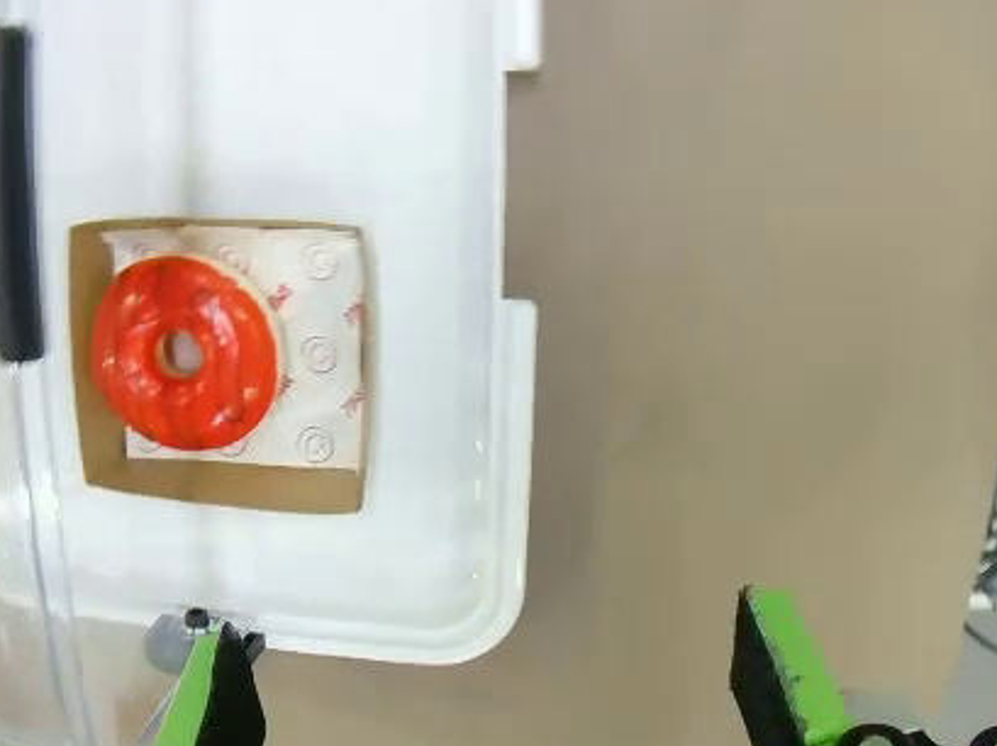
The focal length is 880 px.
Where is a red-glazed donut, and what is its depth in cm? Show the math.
Pixel: (205, 405)
Edge pixels: (186, 257), (186, 449)
Span in pixels = 449 - 257 = 192 px
Actual span ~ 8.8 cm
Distance = focal length * actual span / span in pixels = 880 * 8.8 / 192 = 40.3 cm
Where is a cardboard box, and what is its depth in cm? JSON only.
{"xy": [254, 486], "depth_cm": 41.6}
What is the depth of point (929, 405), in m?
0.388
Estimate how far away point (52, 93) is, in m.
0.406
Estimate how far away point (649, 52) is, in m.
0.371
